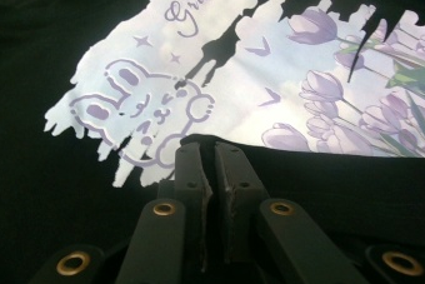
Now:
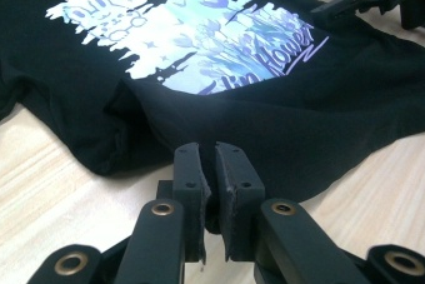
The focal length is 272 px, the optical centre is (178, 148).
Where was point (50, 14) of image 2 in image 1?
[52, 124]
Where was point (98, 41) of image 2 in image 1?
[141, 176]
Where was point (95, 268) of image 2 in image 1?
on the gripper
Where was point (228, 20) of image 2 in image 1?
[349, 69]
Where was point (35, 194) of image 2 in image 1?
out of view
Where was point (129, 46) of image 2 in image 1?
hidden
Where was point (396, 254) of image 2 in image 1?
on the gripper
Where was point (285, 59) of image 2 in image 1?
out of view
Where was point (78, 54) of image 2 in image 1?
[111, 218]
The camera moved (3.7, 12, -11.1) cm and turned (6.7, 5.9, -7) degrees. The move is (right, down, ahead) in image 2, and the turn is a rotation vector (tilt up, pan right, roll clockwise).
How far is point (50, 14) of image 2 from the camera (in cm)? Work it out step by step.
In image 1: (52, 124)
Lens distortion: small
Corrected for the turn = (52, 124) rotated by (-6.7, -5.9, 7) degrees = (19, 138)
Parallax in y = 138 - 14 = 124 px
Pixels from centre = 138 - 148 = -10 px
Depth = (focal length * move down - pixels from centre * move ahead) / parallax = (272 * 12 - (-10) * (-11.1)) / 124 = (3264 - 111) / 124 = 3153 / 124 = 25.4 cm
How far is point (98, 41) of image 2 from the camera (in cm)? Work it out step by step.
In image 1: (141, 176)
Lens distortion: small
Corrected for the turn = (141, 176) rotated by (-6.7, -5.9, 7) degrees = (106, 203)
Parallax in y = 203 - 41 = 162 px
Pixels from centre = 203 - 148 = 55 px
Depth = (focal length * move down - pixels from centre * move ahead) / parallax = (272 * 12 - 55 * (-11.1)) / 162 = (3264 - (-610.5)) / 162 = 3874.5 / 162 = 23.9 cm
